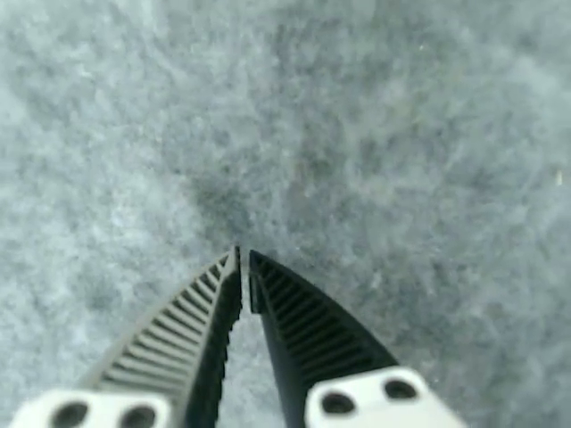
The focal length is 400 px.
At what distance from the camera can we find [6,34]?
0.107 meters

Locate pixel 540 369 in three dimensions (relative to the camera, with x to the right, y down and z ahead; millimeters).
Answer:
(83, 51, 132)

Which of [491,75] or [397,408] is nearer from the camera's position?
[397,408]

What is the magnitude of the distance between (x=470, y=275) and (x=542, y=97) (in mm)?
54

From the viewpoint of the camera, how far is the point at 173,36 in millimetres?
107

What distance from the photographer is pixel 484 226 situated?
4.67 inches

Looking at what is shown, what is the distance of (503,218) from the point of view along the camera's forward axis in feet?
0.387

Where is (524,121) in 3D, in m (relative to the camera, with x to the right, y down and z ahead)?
(0.066, -0.026, 0.111)

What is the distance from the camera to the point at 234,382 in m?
0.133

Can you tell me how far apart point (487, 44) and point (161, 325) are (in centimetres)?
10.9

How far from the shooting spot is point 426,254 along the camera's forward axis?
0.121 meters

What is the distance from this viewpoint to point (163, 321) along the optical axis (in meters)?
0.094

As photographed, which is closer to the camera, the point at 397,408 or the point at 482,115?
the point at 397,408

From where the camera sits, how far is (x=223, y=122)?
0.112 meters

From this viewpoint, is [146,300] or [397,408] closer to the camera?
[397,408]

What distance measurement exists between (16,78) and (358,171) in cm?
9.8

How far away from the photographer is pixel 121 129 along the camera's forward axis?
0.113 m

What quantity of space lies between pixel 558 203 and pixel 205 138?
10.3 centimetres

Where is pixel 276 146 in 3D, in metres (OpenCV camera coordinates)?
(-0.003, -0.019, 0.114)

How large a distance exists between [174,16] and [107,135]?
0.121 ft

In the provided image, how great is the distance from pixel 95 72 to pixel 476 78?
0.338 feet
